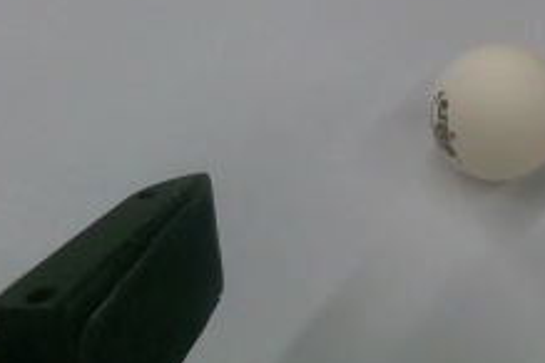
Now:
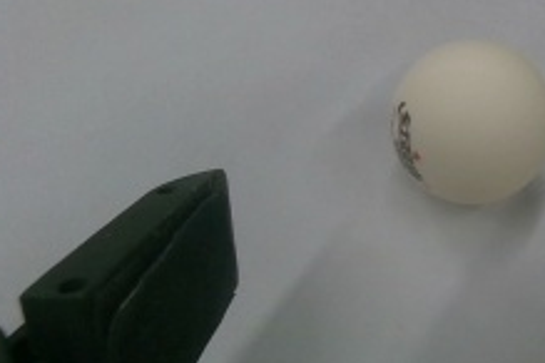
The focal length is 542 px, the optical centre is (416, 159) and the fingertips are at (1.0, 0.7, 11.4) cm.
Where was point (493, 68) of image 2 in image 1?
[517, 66]
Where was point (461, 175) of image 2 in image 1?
[489, 151]
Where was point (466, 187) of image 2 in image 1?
[493, 162]
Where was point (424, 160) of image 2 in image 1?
[458, 138]
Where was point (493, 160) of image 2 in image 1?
[516, 138]
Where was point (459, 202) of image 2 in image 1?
[485, 178]
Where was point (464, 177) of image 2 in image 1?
[491, 153]
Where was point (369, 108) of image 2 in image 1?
[407, 105]
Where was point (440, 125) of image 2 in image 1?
[472, 111]
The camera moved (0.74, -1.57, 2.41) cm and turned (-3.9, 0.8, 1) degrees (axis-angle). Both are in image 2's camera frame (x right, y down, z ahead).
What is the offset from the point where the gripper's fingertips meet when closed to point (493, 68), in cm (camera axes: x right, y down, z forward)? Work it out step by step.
Same point in image 1: (517, 66)
Lens distortion: small
Corrected for the turn = (517, 66) rotated by (3.9, -0.8, -1) degrees = (509, 26)
Disparity in y = 26 - 68 = -42 px
Pixels from centre = 26 - 159 = -133 px
Depth = (focal length · move down - pixels from centre · move ahead) / disparity = (542 · (-1.57) - (-133) · 2.41) / (-42) = (-850.94 - (-320.53)) / (-42) = -530.41 / (-42) = 12.6 cm
Right of the camera = (x - centre x) · depth / focal length = (493 - 416) · 12.6 / 542 = 1.8 cm
Down from the camera = (y - centre y) · depth / focal length = (68 - 159) · 12.6 / 542 = -2.1 cm
Offset = (right, down, depth) - fingertips = (1.8, -2.1, 12.6) - (1.0, 0.7, 11.4) = (0.8, -2.8, 1.2) cm
If I closed now, would that point be between the fingertips? no
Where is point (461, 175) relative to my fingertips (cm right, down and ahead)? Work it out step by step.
Same point in image 1: (489, 151)
Lens distortion: small
Corrected for the turn = (489, 151) rotated by (3.9, -0.8, -1) degrees = (481, 113)
Disparity in y = 113 - 175 = -62 px
Pixels from centre = 113 - 159 = -46 px
Depth = (focal length · move down - pixels from centre · move ahead) / disparity = (542 · (-1.57) - (-46) · 2.41) / (-62) = (-850.94 - (-110.86)) / (-62) = -740.08 / (-62) = 11.9 cm
Right of the camera = (x - centre x) · depth / focal length = (461 - 416) · 11.9 / 542 = 1.0 cm
Down from the camera = (y - centre y) · depth / focal length = (175 - 159) · 11.9 / 542 = 0.4 cm
Offset = (right, down, depth) - fingertips = (1.0, 0.4, 11.9) - (1.0, 0.7, 11.4) = (0.0, -0.3, 0.5) cm
If I closed now, would that point be between the fingertips? maybe
